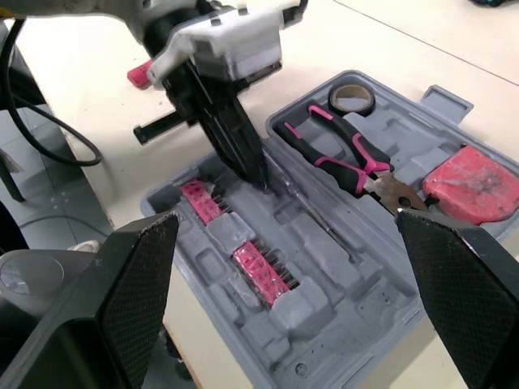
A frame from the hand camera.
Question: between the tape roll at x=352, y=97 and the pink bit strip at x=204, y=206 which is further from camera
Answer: tape roll

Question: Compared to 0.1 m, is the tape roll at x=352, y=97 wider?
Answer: no

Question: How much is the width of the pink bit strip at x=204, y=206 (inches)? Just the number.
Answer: 0.7

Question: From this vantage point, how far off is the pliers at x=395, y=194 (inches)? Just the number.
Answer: 9.4

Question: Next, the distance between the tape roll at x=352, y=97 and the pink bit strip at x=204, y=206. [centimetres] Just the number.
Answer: 18.3

